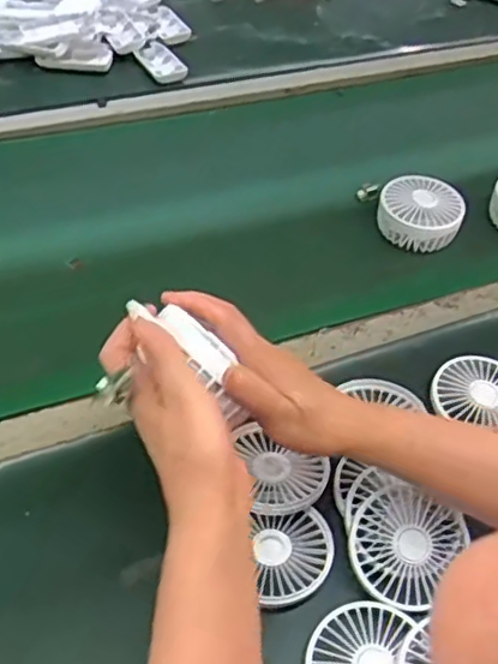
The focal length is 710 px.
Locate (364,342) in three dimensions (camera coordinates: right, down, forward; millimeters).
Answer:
(107, 10, 657)

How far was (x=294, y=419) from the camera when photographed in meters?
0.441

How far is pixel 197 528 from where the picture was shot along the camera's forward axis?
37.8 centimetres

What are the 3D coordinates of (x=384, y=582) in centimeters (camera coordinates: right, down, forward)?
(9.9, 18.3, 51.1)

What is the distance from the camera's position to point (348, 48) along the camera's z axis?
3.390 ft

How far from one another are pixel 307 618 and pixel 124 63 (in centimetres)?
76.3

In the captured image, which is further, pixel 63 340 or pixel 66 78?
pixel 66 78

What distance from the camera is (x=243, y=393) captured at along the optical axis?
0.423 meters

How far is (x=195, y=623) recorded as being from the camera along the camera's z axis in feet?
1.202

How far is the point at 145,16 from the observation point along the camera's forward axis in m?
1.038

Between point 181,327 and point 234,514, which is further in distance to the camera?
point 181,327

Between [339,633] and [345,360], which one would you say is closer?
[339,633]

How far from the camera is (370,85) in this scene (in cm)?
95.2

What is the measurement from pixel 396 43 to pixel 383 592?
2.768 feet

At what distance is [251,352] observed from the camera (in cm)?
46.5

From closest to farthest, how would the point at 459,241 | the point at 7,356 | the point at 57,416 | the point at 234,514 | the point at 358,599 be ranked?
the point at 234,514 → the point at 358,599 → the point at 57,416 → the point at 7,356 → the point at 459,241

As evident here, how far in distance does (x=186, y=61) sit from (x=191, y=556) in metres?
0.774

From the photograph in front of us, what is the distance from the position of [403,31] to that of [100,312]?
0.695m

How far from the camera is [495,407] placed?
1.967 feet

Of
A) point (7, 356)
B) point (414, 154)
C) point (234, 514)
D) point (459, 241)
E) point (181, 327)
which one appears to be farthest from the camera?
point (414, 154)

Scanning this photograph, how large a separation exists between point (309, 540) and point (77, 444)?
0.193m

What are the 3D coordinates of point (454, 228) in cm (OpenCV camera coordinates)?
(21.1, -10.5, 72.5)

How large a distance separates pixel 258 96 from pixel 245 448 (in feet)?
1.780
